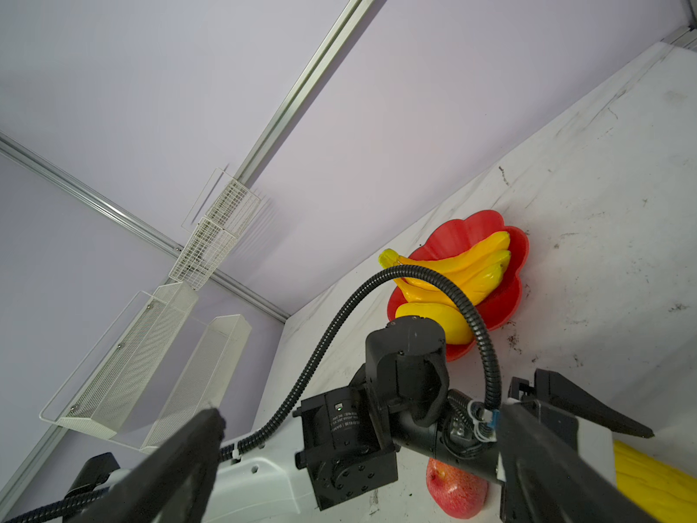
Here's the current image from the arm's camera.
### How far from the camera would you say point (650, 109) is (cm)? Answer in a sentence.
Seen from the camera, point (650, 109) lies at a depth of 39.6 centimeters.

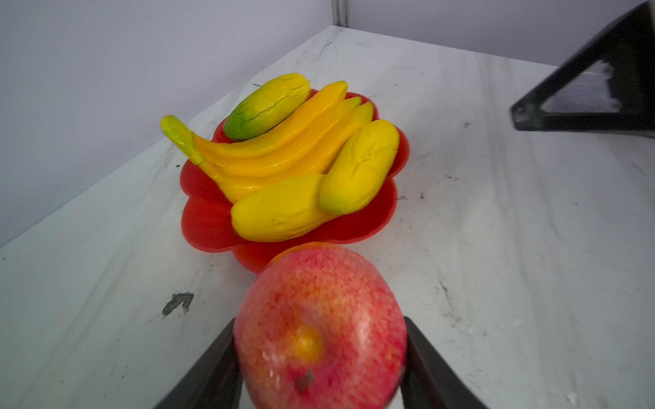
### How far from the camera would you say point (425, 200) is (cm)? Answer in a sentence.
Seen from the camera, point (425, 200) lies at a depth of 26.0 centimeters.

